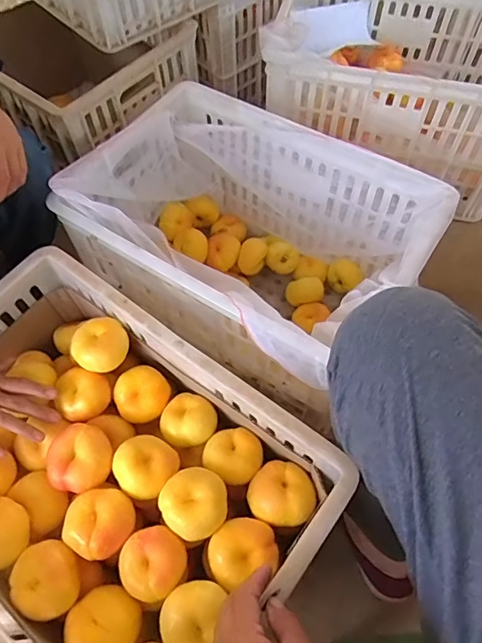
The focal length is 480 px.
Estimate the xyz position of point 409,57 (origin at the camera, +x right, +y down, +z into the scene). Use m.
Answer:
(0.385, -0.601, 1.082)

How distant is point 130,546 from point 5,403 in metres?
0.226

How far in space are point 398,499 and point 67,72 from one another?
1.243 m

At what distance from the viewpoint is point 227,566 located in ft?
1.653

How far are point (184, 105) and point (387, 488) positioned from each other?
0.700m

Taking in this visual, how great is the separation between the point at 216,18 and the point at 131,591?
1004 mm

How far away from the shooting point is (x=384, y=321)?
0.381m

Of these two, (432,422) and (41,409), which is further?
(41,409)

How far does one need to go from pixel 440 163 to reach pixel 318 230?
299 mm

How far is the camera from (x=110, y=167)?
747 millimetres

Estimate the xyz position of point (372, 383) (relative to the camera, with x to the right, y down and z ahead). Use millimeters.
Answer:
(106, 50, 382)

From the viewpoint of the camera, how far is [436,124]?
0.879m

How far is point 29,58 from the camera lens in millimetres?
1189

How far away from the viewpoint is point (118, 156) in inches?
29.94

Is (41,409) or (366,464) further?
(41,409)

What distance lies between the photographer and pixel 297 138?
757 millimetres

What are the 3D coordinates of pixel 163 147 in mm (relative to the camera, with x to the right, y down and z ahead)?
(-137, -306, 835)

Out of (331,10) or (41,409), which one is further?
(331,10)

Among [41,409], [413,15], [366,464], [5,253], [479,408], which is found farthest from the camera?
[413,15]

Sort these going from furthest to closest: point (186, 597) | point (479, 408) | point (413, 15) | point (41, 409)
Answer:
point (413, 15)
point (41, 409)
point (186, 597)
point (479, 408)

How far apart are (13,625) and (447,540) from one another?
0.424m

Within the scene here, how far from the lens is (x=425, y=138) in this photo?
905 millimetres

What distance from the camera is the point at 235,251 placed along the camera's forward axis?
90.0 centimetres
